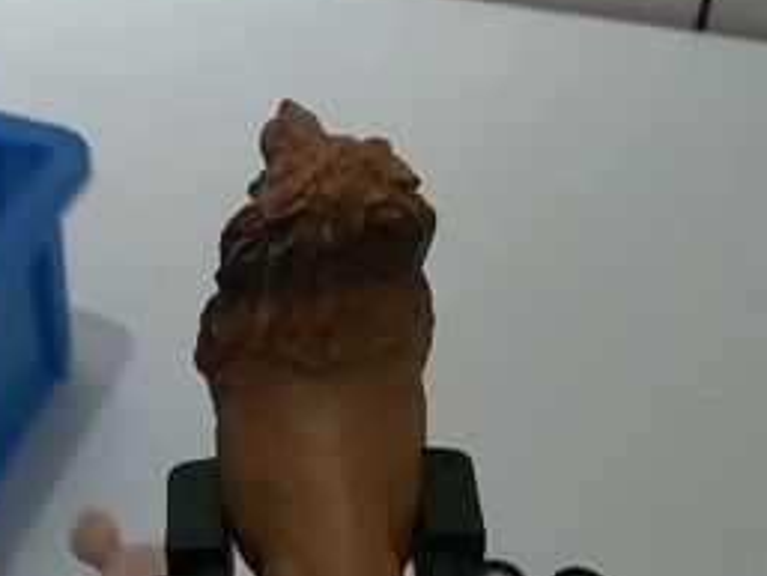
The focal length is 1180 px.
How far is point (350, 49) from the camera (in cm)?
49.7
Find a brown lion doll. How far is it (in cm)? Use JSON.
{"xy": [314, 326], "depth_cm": 16.0}
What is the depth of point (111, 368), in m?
0.34
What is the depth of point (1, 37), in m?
0.50
